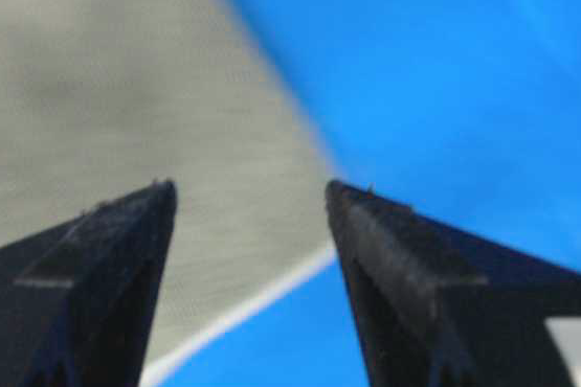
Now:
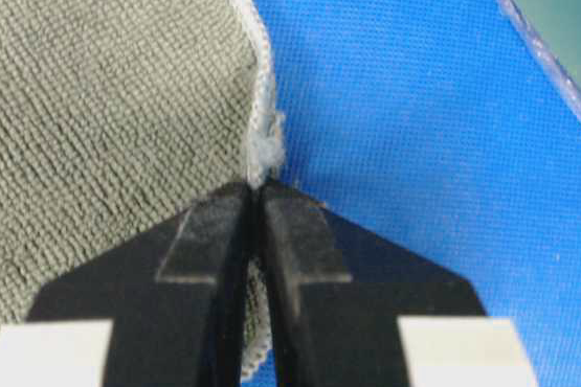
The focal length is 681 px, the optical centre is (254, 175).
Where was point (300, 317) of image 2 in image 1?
on the gripper
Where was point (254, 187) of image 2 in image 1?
moved
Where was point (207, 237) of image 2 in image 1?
on the gripper
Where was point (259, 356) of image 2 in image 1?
out of view
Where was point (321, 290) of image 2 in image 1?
on the gripper
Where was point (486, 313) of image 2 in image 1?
on the gripper
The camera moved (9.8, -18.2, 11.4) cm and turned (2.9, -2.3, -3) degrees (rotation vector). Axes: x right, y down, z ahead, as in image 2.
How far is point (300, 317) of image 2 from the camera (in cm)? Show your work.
In image 1: it moves with the camera, so can't triangulate
Estimated depth ≈ 8.6 cm
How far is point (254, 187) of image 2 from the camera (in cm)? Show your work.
In image 1: it moved, so can't triangulate
Estimated depth ≈ 14.1 cm
